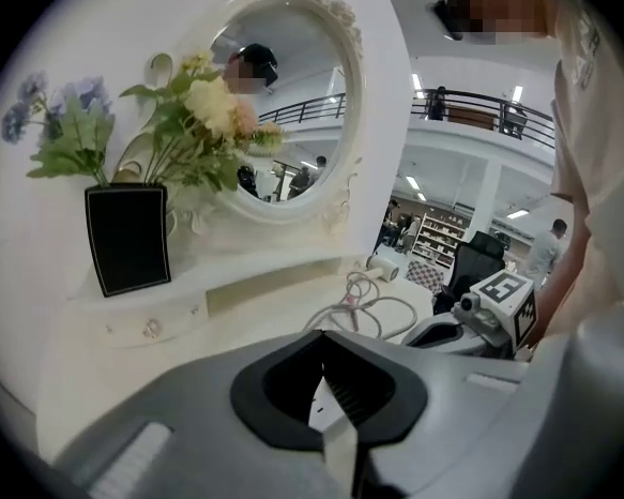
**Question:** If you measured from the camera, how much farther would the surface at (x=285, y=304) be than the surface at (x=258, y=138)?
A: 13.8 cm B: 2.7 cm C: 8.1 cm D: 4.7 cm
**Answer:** A

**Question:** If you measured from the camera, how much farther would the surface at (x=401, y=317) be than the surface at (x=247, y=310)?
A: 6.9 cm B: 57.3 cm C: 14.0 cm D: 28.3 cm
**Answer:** A

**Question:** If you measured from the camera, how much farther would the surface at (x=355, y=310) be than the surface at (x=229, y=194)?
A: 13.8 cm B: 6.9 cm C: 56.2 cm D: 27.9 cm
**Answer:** B

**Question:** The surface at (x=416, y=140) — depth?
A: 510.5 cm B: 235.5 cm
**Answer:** B

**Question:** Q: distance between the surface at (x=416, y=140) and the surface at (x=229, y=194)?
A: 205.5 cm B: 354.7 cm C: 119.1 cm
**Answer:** B

